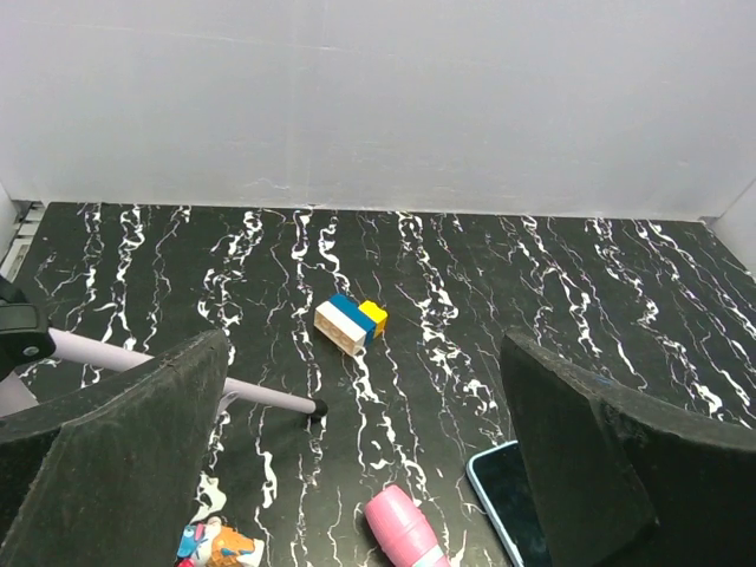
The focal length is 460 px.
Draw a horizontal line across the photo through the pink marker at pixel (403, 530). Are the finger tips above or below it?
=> Above
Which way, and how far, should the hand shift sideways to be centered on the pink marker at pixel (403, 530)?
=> Right: 3.0 centimetres
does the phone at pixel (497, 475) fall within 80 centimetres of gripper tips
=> Yes
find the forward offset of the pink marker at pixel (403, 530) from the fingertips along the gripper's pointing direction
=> 0.8 centimetres
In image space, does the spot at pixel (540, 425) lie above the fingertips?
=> No
